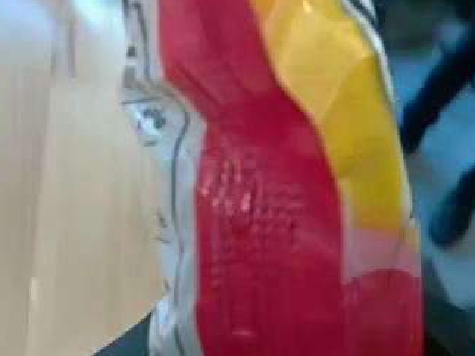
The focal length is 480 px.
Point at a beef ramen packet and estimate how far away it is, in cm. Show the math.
Pixel: (284, 325)
Endpoints: (162, 197), (405, 174)
Size in pixels = √((405 − 162)² + (197 − 174)²) = 244 px
True size ≈ 3.3 cm
Distance = focal length × true size / size in pixels = 480 × 3.3 / 244 = 6.5 cm
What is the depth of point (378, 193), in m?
0.06
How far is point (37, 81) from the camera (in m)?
0.37
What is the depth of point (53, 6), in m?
0.44
